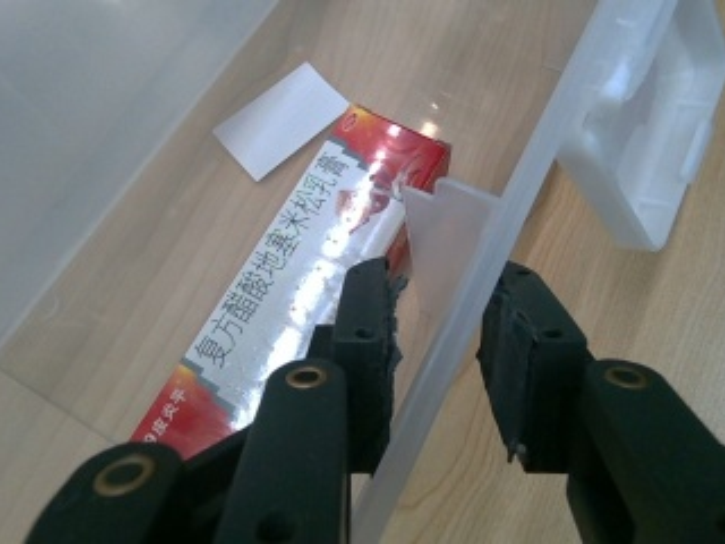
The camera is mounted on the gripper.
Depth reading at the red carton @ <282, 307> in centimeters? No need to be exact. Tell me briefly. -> Maybe 16 centimeters.
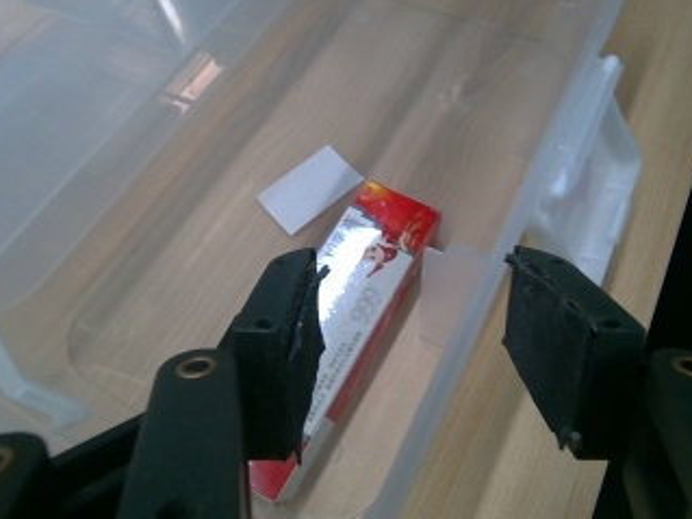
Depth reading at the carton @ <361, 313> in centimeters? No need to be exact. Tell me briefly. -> Maybe 21 centimeters.
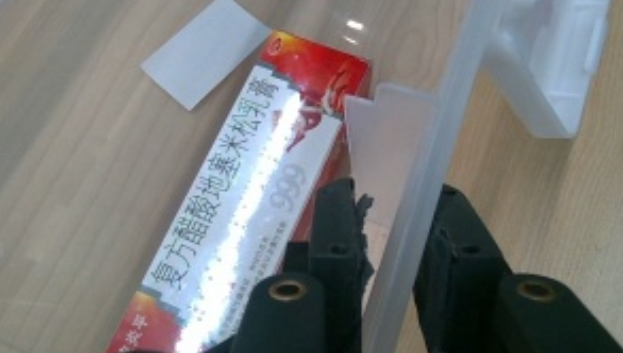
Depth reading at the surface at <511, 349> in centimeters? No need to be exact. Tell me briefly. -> Maybe 6 centimeters.
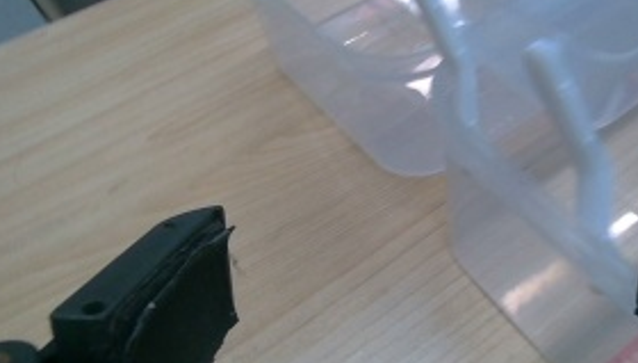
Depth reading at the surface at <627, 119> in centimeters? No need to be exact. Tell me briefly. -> Maybe 27 centimeters.
